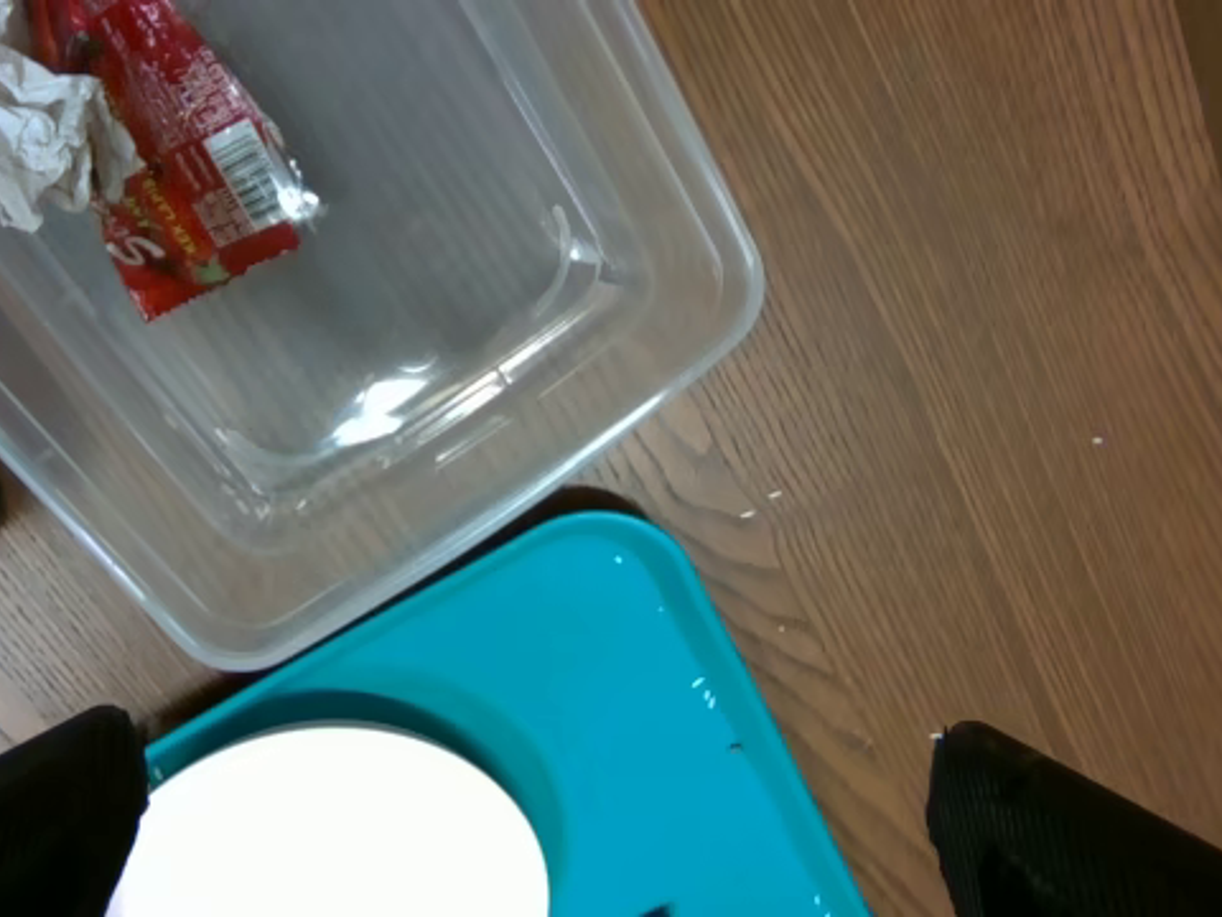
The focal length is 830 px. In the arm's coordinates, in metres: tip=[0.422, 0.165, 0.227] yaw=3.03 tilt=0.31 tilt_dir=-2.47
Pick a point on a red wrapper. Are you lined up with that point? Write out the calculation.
Red wrapper: pixel (207, 217)
Going straight down, the gripper lands at: (405, 406)
Error right in the image ~ -0.063 m
Error up in the image ~ 0.066 m
Image right, in the arm's axes = (cos(yaw), sin(yaw)) = (cos(3.03), sin(3.03)) = (-0.994, 0.111)
Image up, in the arm's axes = (-sin(yaw), cos(yaw)) = (-0.111, -0.994)
Move = error right * image right + error up * image up = -0.063 * (-0.994, 0.111) + 0.066 * (-0.111, -0.994) = (0.055, -0.073) m
Target = tip + move = (0.422, 0.165) + (0.055, -0.073) = (0.477, 0.092) m
Length of the move = sqrt(0.055**2 + (-0.073)**2) = 0.091 m
Lined up (within 0.02 m)? 0.091 >= 0.02, so no
